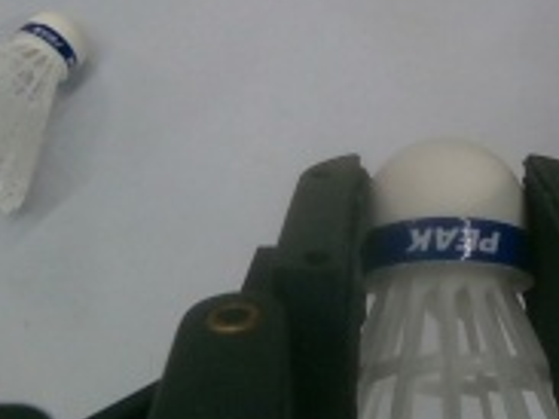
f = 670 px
- distance from camera to the spot at (117, 38) in meters? Format: JSON
- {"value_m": 0.310}
- Next, the distance between the spot at (273, 29) and the spot at (25, 139). Answer in meters. Format: JSON
- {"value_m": 0.126}
- depth from camera for the spot at (273, 29)
Answer in meters. Format: JSON
- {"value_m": 0.328}
- Please tell me the depth of the spot at (25, 139) as seen from the camera. Answer in meters. Format: JSON
- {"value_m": 0.273}
- How far are the spot at (117, 38) and the spot at (487, 16) from each other in meters? Format: JSON
- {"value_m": 0.198}
